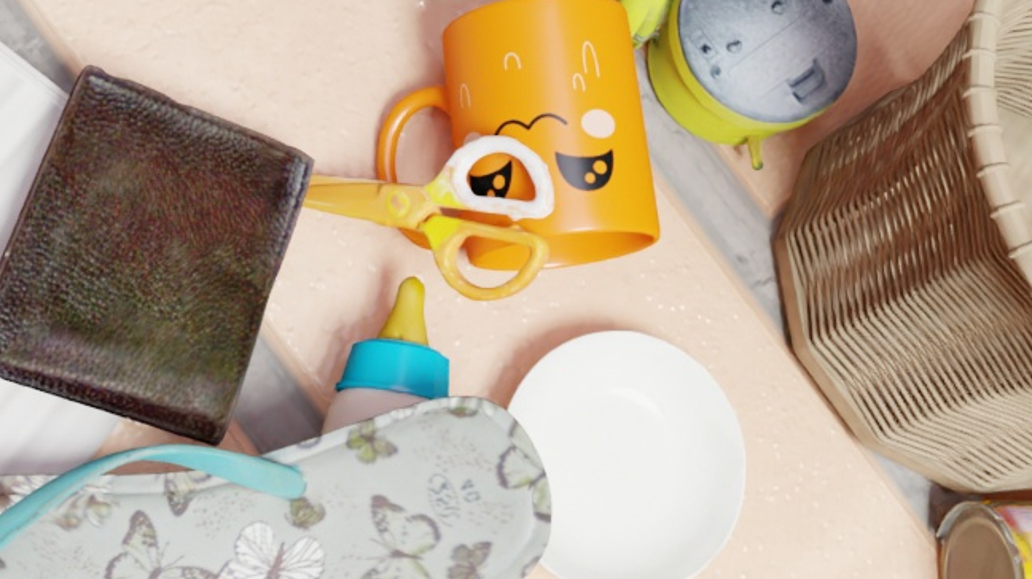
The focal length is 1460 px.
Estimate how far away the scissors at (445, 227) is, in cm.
56.5
